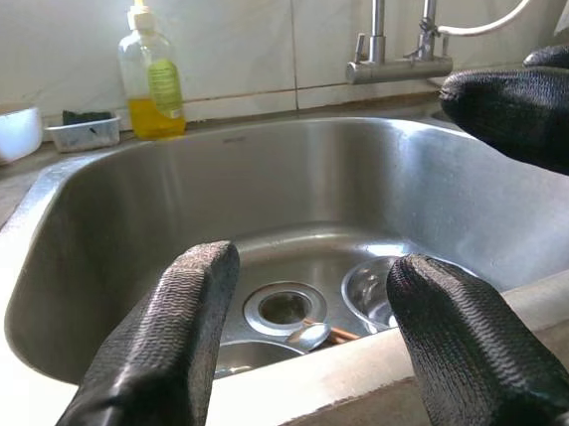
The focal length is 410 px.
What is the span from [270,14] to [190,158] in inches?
9.32

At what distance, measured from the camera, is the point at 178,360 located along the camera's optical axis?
60mm

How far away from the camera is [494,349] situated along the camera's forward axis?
0.062 m

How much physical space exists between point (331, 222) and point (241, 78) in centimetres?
25.3

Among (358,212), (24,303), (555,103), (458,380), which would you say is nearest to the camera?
(458,380)

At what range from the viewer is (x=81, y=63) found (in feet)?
1.682

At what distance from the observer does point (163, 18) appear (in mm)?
529

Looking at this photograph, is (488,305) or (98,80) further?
(98,80)

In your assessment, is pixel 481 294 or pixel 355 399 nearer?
pixel 481 294

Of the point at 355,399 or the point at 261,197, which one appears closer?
the point at 355,399

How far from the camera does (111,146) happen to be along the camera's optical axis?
494mm

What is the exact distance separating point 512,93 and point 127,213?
1.451 feet

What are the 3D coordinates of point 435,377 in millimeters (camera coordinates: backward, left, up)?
(-76, -29, -32)

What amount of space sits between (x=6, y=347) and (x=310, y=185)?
0.477m

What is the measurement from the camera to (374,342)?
157 mm

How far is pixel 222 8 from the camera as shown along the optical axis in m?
0.551

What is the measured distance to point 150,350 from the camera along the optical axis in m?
0.060

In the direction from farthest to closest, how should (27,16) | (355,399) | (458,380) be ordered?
(27,16), (355,399), (458,380)

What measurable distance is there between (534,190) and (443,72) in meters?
0.268

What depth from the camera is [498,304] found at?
0.071 m

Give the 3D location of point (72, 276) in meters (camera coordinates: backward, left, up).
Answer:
(-0.322, 0.170, -0.051)

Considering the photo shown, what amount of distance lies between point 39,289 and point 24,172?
0.744 feet

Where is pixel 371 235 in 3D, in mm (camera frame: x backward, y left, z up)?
(-606, -129, -34)
